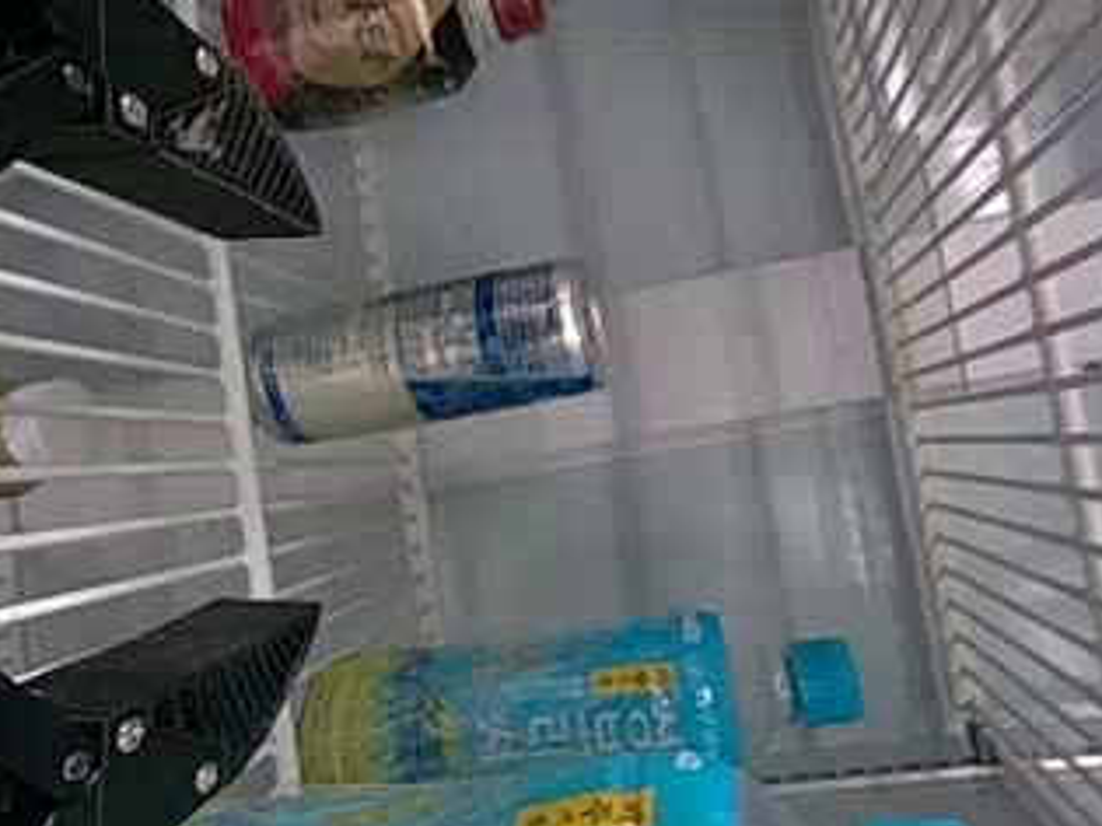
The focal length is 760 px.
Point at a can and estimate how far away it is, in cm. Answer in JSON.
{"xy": [474, 344], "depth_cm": 27.4}
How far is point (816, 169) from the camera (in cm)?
43.4
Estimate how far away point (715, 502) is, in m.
0.44
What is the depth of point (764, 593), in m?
0.43
